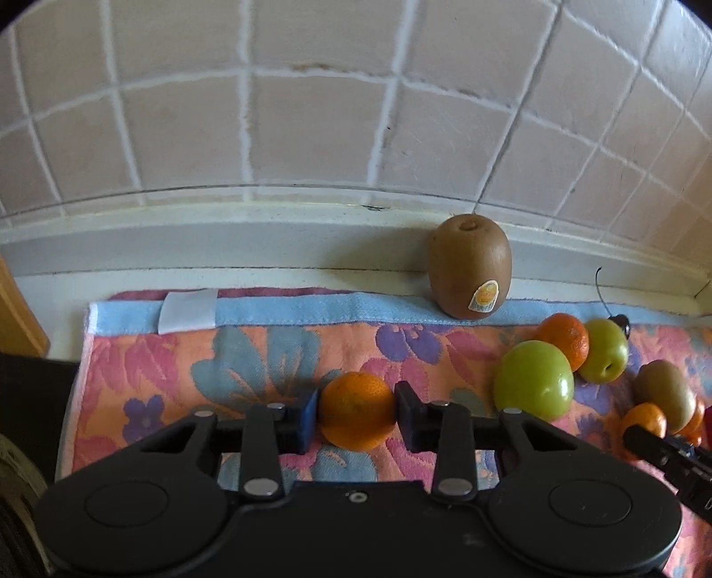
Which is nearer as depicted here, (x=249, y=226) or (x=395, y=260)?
(x=249, y=226)

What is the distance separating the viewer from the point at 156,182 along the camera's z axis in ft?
0.55

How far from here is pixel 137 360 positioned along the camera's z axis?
149 millimetres

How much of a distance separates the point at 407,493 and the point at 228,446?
6.1 cm

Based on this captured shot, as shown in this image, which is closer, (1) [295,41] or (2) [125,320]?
(1) [295,41]

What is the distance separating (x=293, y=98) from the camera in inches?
5.61

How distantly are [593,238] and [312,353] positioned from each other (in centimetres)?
26.7

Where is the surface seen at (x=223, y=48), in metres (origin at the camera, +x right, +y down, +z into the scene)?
(-0.064, -0.125, 0.112)

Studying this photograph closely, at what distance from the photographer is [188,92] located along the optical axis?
127 millimetres

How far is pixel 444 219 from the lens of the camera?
0.22 metres

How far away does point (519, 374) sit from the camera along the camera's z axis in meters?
0.16

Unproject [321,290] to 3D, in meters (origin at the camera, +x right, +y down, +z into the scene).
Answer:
(-0.023, -0.013, 0.208)

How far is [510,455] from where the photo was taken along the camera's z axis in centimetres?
7.8

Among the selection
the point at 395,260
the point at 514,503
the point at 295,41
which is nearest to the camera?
the point at 514,503

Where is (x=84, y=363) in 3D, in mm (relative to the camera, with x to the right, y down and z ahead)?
(-153, 29, 137)

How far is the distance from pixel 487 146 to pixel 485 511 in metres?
0.19

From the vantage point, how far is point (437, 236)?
0.19 m

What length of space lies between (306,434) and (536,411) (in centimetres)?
12.1

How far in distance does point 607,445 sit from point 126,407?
0.30m

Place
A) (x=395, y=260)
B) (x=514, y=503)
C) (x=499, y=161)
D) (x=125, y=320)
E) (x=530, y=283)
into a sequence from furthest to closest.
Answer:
(x=530, y=283) > (x=395, y=260) > (x=499, y=161) > (x=125, y=320) > (x=514, y=503)

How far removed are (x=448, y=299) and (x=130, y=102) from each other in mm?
220

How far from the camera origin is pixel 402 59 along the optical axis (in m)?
0.13

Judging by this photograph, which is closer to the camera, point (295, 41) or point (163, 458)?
point (163, 458)
